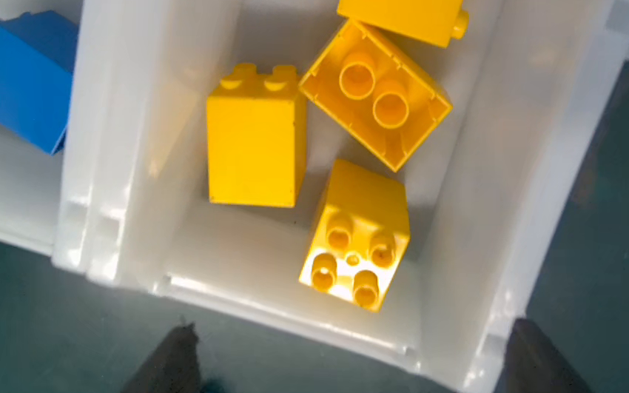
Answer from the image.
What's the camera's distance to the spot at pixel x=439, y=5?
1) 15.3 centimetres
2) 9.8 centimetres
1

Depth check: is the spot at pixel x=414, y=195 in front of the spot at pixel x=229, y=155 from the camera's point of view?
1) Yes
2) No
2

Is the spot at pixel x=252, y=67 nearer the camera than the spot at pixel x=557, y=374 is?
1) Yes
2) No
2

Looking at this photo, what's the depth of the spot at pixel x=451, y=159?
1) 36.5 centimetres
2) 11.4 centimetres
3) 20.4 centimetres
3

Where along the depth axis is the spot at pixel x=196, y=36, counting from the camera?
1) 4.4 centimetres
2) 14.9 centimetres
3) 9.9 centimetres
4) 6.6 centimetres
2

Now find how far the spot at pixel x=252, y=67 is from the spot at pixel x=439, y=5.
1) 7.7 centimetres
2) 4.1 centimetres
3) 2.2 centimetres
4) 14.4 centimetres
1

